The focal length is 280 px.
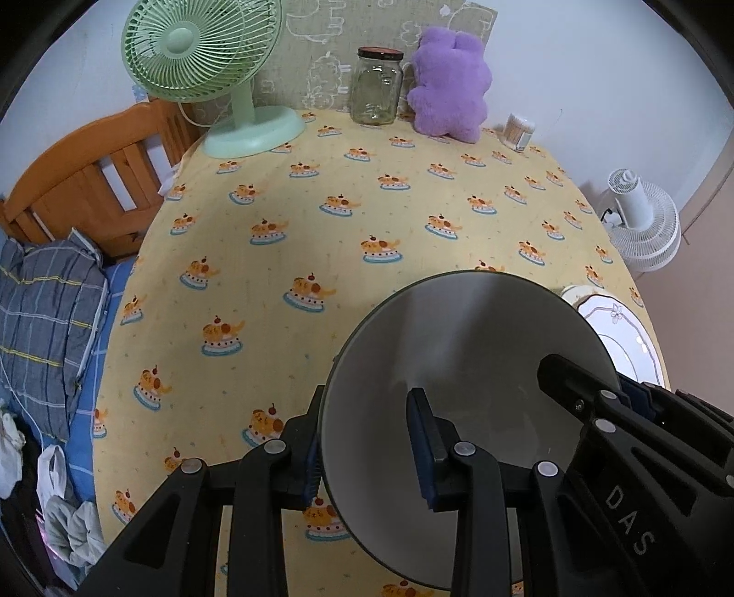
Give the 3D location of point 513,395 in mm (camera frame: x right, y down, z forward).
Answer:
(74, 38, 129)

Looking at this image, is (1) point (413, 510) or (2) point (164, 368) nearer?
(1) point (413, 510)

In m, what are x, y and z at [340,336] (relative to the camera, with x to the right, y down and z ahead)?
(-0.024, 0.012, 0.222)

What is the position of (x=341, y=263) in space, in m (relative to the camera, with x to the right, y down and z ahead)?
(-0.026, -0.052, 0.254)

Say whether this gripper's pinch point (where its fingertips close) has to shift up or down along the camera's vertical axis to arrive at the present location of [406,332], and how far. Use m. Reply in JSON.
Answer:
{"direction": "up", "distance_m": 0.030}

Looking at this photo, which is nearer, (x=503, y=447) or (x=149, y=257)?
(x=503, y=447)

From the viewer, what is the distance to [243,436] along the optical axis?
179mm

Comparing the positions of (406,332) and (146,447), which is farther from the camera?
(146,447)

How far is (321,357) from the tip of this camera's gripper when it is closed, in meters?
0.091

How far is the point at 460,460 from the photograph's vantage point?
69 mm

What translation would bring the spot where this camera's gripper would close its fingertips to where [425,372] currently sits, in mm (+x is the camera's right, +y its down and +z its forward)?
(26, -10, -1)

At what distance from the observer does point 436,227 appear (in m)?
0.290

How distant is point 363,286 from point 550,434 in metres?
0.186

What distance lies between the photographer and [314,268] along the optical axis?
0.249 metres

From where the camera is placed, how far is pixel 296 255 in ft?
0.832

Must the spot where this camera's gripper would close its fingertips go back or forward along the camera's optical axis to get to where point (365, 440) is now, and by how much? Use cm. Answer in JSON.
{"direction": "back", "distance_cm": 2.8}

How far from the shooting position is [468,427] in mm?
134

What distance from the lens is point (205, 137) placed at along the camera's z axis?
1.120 feet

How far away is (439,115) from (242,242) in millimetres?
363

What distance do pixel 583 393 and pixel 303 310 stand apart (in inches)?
8.02

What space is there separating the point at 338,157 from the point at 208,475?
1.248 ft

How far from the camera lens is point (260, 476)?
2.43 inches

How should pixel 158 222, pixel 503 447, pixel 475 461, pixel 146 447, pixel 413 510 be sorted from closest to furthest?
pixel 475 461 → pixel 413 510 → pixel 503 447 → pixel 146 447 → pixel 158 222

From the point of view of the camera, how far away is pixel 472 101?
331 millimetres

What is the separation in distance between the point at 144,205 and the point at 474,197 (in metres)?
0.742

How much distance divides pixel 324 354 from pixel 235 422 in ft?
0.287

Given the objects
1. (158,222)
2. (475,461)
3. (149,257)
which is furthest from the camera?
(158,222)
